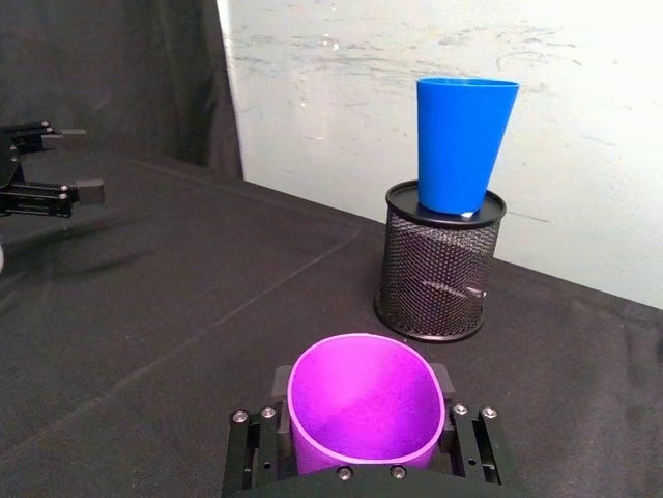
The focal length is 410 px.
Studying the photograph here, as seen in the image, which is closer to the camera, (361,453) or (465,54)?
(361,453)

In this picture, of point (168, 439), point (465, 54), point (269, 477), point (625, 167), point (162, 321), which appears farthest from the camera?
point (465, 54)

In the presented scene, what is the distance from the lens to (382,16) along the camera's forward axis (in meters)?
0.687

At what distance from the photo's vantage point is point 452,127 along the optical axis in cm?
24.8

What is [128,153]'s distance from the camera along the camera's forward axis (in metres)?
0.764

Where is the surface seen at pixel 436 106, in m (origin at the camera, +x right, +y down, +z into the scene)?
(0.065, -0.087, 0.248)

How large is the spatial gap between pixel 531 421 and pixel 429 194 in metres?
0.155

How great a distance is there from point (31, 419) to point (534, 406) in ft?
0.992

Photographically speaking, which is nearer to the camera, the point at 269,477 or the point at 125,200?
the point at 269,477

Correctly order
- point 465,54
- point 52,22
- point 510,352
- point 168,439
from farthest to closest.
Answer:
point 52,22 > point 465,54 > point 510,352 > point 168,439

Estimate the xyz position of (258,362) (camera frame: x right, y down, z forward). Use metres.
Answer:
(-0.050, 0.078, 0.282)

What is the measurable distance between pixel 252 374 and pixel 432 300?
0.444 feet

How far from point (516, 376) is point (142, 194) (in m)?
0.519

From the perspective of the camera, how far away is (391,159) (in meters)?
0.780

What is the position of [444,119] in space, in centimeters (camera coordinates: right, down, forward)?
(7.0, -7.9, 24.8)

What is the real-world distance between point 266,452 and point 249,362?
163 millimetres

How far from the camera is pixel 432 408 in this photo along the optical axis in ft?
0.475

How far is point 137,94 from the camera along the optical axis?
80.8cm

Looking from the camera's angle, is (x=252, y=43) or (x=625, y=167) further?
(x=252, y=43)

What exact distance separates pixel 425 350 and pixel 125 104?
0.777 m

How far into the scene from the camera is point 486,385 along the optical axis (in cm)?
26.8

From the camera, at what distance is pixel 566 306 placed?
35.0cm

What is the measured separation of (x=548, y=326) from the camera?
1.066 ft
